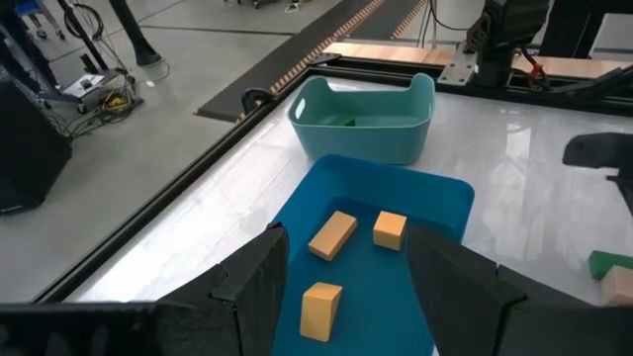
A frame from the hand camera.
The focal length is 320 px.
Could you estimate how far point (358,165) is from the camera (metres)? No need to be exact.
0.41m
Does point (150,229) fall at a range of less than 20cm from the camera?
no
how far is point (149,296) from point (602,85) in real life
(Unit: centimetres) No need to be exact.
69cm
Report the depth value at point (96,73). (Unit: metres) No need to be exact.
3.02m
